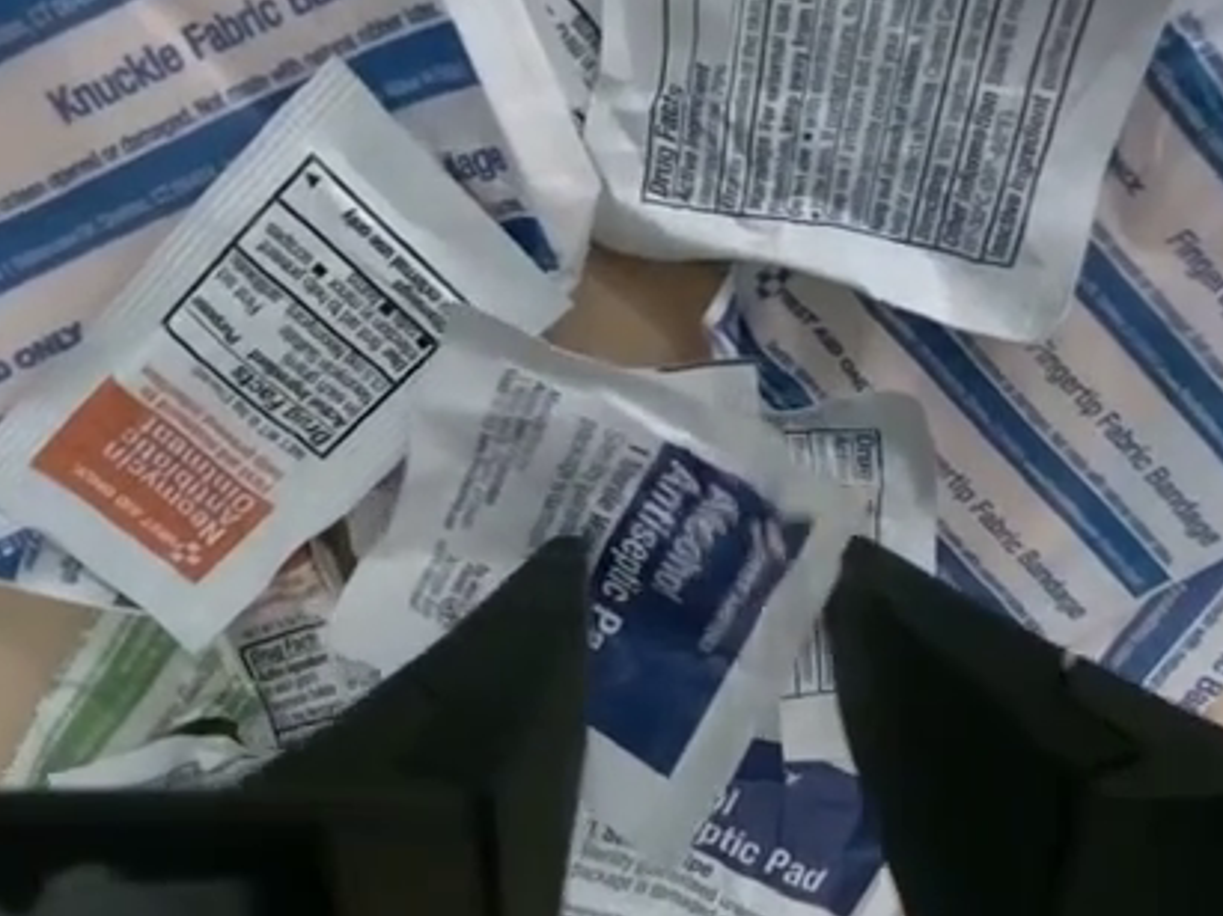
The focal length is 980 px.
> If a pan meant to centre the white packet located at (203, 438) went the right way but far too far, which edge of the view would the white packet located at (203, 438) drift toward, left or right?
right
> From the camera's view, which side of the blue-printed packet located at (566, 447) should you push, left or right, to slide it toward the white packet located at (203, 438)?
right
